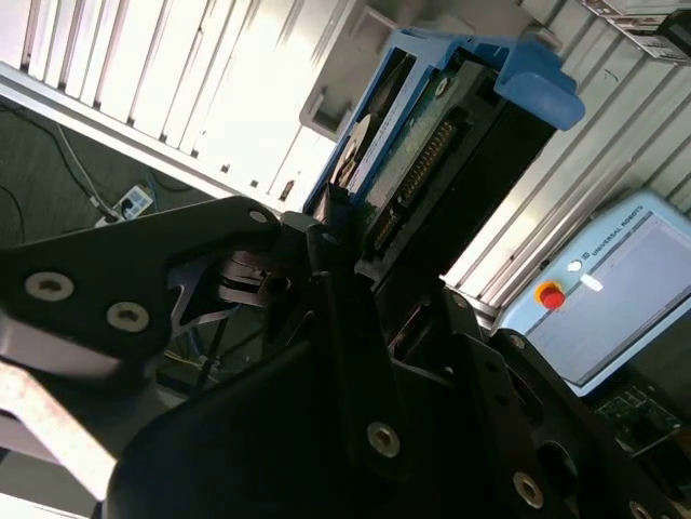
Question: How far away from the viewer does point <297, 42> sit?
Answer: About 465 millimetres

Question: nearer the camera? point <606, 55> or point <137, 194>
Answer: Point <606, 55>

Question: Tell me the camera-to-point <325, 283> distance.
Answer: About 95 millimetres

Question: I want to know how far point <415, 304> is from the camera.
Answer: About 126 millimetres

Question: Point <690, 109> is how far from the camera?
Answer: About 502 millimetres

